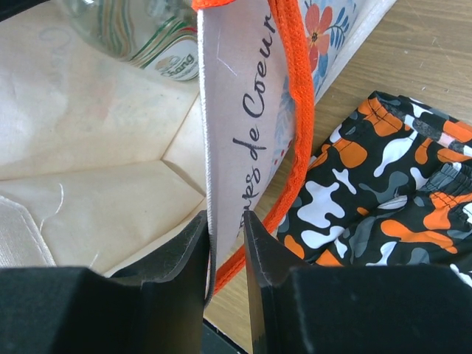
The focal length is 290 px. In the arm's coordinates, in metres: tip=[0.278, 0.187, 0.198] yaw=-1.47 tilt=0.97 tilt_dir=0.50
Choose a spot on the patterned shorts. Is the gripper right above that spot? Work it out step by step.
Patterned shorts: at (384, 199)
Where the gripper would land: (226, 216)
Offset right in the image ≈ 0.065 m
Offset up in the image ≈ -0.002 m
Image right, in the arm's axes = (cos(yaw), sin(yaw)) = (cos(-1.47), sin(-1.47)) = (0.101, -0.995)
Image up, in the arm's axes = (-sin(yaw), cos(yaw)) = (0.995, 0.101)
Move = offset right × image right + offset up × image up = 0.065 × (0.101, -0.995) + (-0.002) × (0.995, 0.101) = (0.005, -0.065) m
Target = tip + move = (0.278, 0.187) + (0.005, -0.065) = (0.283, 0.122) m
Length of the move = √(0.005² + (-0.065)²) = 0.065 m
Lined up (within 0.02 m)? 0.065 ≥ 0.02, so no
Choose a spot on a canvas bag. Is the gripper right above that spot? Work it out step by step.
Canvas bag: at (105, 177)
Where the gripper would land: (226, 216)
Offset right in the image ≈ -0.169 m
Offset up in the image ≈ 0.021 m
Image right, in the arm's axes = (cos(yaw), sin(yaw)) = (cos(-1.47), sin(-1.47)) = (0.101, -0.995)
Image up, in the arm's axes = (-sin(yaw), cos(yaw)) = (0.995, 0.101)
Move = offset right × image right + offset up × image up = -0.169 × (0.101, -0.995) + 0.021 × (0.995, 0.101) = (0.004, 0.170) m
Target = tip + move = (0.278, 0.187) + (0.004, 0.170) = (0.282, 0.357) m
Length of the move = √(0.004² + 0.170²) = 0.170 m
Lined up (within 0.02 m)? 0.170 ≥ 0.02, so no
